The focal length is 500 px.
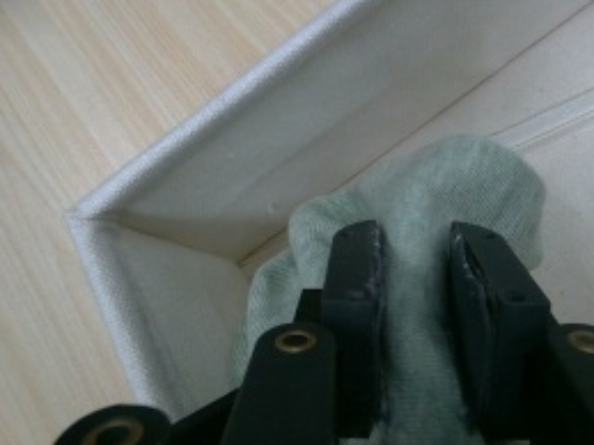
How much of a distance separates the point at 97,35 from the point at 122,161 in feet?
0.208

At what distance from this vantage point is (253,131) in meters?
0.120

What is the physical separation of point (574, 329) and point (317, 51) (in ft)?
0.248

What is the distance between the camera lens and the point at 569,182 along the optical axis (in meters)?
0.174

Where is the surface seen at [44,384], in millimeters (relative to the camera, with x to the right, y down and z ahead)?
(-102, 67, 219)

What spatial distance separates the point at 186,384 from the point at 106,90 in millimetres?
172

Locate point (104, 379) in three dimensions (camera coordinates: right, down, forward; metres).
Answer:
(-0.077, 0.064, 0.213)

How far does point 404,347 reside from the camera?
0.296 ft

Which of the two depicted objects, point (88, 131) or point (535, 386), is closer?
point (535, 386)

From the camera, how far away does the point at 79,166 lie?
234 mm

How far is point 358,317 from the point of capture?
0.252ft

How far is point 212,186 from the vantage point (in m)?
0.131

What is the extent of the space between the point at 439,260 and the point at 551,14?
0.414 ft

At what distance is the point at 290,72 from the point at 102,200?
47 mm

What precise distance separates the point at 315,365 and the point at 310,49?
0.069 m

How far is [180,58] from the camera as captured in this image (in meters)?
0.232

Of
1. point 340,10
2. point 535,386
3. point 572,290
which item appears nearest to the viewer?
point 535,386

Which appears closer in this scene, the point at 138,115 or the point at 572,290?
the point at 572,290

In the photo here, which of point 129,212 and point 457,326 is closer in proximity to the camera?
point 457,326

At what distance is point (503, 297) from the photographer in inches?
2.84

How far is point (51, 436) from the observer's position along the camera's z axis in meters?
0.214

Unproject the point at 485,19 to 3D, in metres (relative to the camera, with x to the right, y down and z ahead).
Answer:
(0.056, -0.061, 0.143)

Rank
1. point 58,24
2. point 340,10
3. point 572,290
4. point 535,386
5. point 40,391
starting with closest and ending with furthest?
point 535,386 < point 340,10 < point 572,290 < point 40,391 < point 58,24
